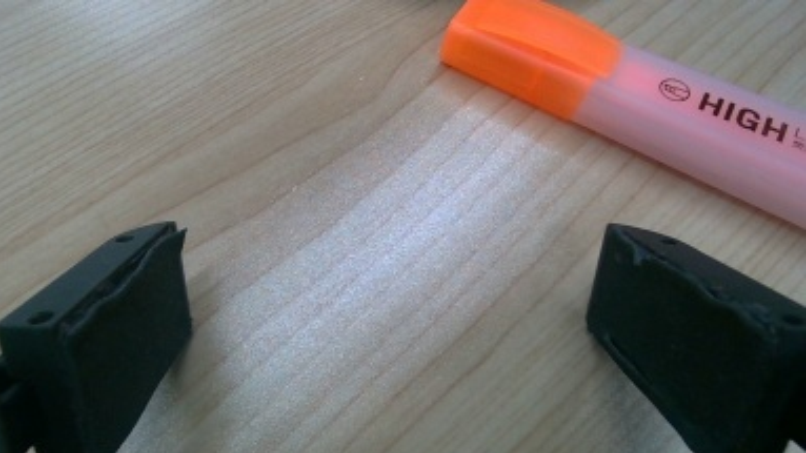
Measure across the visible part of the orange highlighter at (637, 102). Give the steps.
True size: about 2.3 cm
Opposite edges: (620, 142), (658, 58)
Apparent size = sqrt((658 - 620)^2 + (142 - 58)^2) = 92 px
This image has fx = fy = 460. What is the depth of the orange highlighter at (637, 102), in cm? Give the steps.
Distance = focal length * true size / apparent size = 460 * 2.3 / 92 = 11.5 cm
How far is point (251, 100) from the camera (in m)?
0.123
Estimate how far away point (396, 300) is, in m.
0.101
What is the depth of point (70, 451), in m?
0.063
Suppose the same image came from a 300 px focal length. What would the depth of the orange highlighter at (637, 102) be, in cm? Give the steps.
Distance = focal length * true size / apparent size = 300 * 2.3 / 92 = 7.5 cm
